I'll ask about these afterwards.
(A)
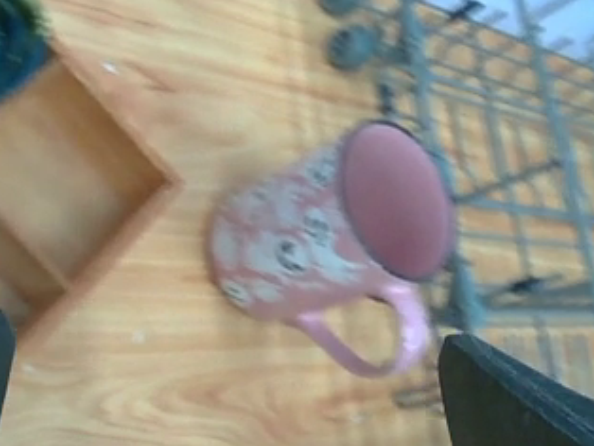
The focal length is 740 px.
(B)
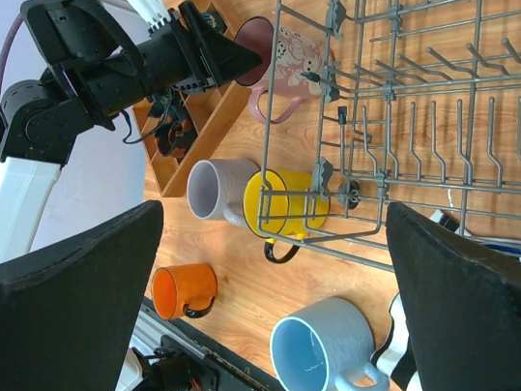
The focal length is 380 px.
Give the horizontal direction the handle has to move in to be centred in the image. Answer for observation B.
Left
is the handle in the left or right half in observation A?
Right
